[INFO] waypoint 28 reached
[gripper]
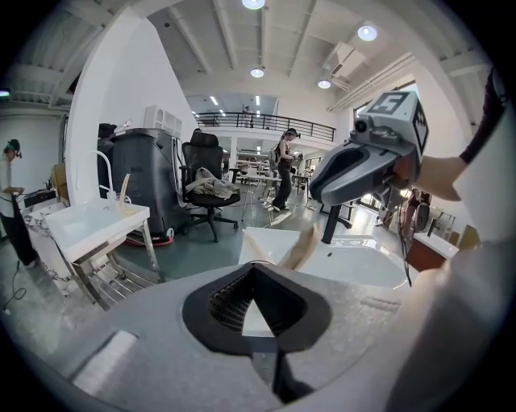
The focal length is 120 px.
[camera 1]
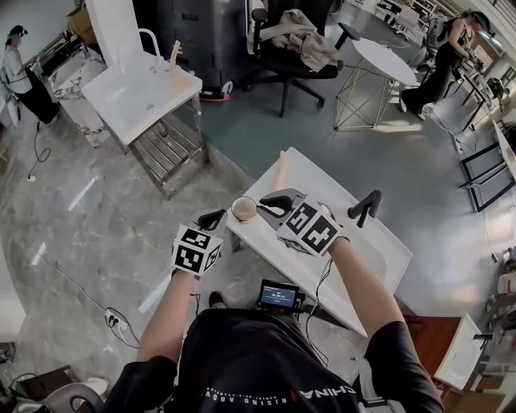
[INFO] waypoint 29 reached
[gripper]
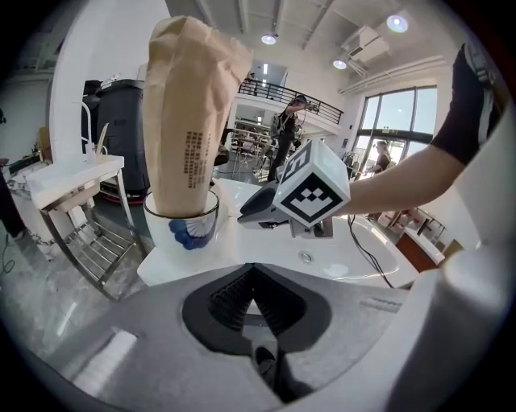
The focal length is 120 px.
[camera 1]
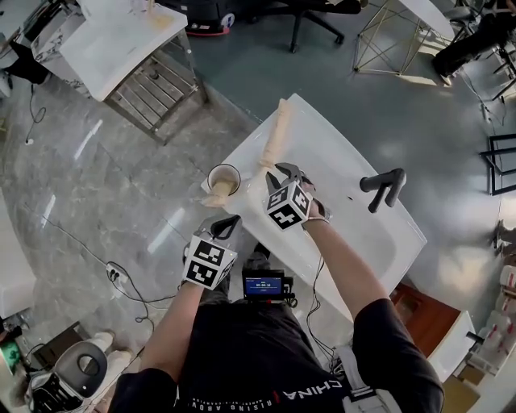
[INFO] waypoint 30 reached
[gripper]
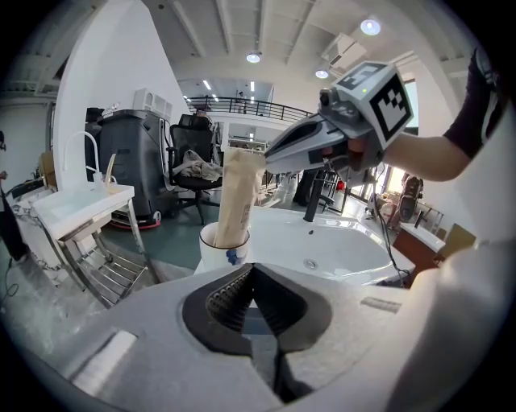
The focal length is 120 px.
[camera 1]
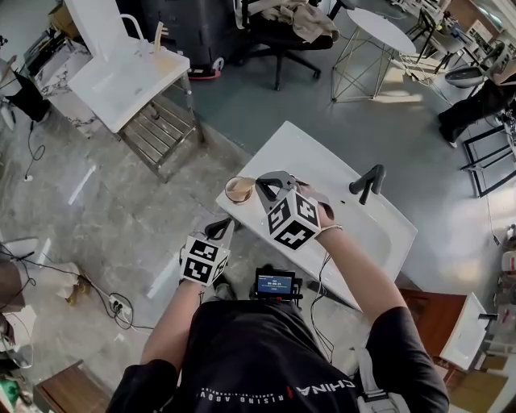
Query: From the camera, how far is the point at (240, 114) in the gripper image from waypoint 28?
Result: roughly 5.35 m
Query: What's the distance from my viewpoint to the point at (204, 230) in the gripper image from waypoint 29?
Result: roughly 0.11 m
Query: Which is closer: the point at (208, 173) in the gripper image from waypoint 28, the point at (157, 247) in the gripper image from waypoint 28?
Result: the point at (157, 247) in the gripper image from waypoint 28
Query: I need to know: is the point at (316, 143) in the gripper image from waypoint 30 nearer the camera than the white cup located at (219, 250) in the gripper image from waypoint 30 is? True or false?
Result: true
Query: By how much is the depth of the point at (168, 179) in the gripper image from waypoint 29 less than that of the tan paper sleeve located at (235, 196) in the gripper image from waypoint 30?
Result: 0.07 m
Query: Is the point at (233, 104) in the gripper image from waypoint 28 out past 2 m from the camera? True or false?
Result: true
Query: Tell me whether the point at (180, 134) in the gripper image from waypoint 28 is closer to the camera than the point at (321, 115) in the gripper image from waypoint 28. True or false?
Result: true
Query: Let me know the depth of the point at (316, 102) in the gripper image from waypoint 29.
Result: roughly 4.40 m
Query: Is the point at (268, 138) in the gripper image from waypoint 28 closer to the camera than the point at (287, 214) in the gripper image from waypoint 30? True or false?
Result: false
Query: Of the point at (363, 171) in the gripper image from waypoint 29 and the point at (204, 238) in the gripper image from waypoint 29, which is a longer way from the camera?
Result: the point at (363, 171) in the gripper image from waypoint 29
